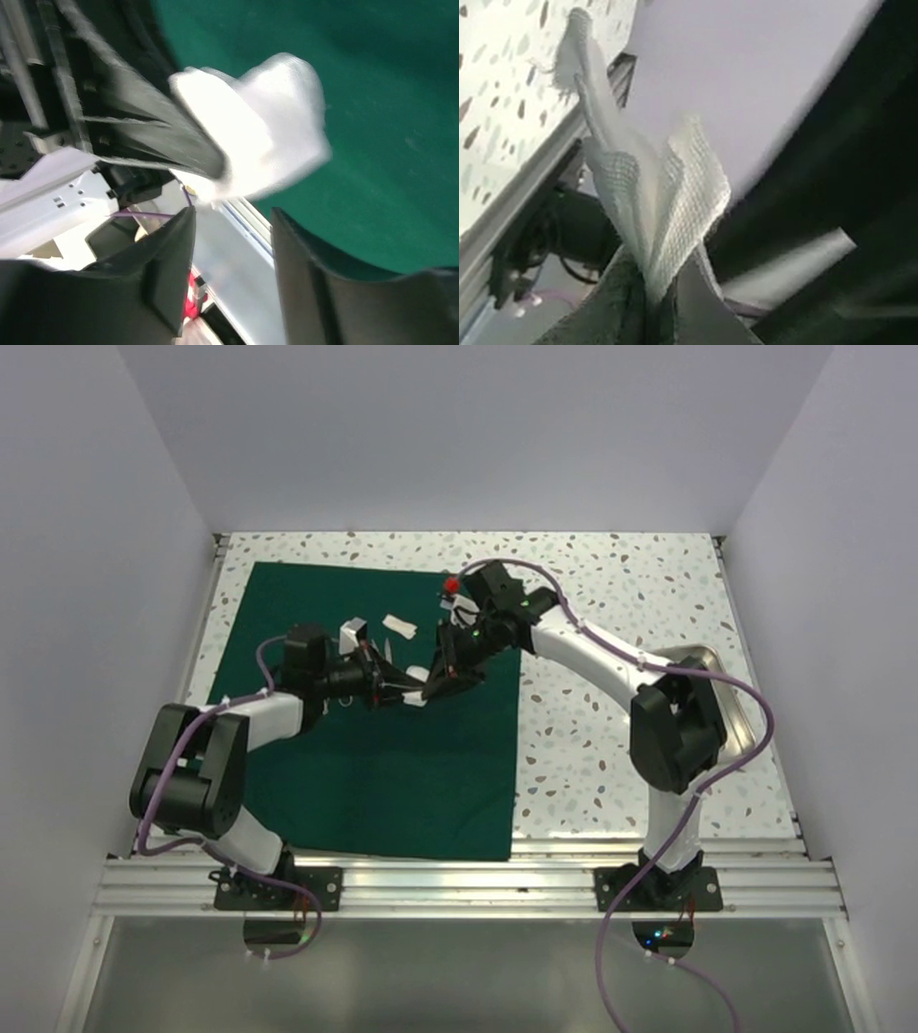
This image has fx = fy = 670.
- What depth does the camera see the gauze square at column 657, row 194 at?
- 11.3 cm
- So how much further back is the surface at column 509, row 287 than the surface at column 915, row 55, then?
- 41.5 cm
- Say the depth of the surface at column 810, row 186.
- 16.2 cm
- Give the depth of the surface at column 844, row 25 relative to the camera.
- 77.8 cm
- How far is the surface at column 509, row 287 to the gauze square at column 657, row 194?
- 49.0 cm
